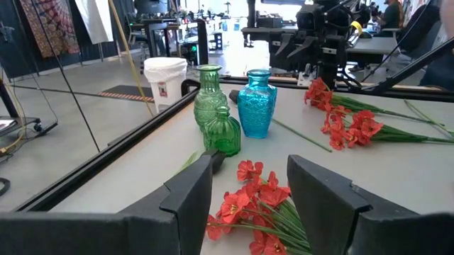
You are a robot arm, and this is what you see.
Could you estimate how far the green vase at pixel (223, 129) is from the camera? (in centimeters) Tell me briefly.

39.4 cm.

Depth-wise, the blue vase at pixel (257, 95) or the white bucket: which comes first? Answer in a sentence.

The blue vase is nearer.

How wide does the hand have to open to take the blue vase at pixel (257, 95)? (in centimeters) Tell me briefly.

The blue vase at pixel (257, 95): about 6.8 cm.

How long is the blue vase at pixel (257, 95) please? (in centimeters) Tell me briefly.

Estimated 13.4 cm.

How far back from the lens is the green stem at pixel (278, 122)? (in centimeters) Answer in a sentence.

It's roughly 52.0 cm from the lens.

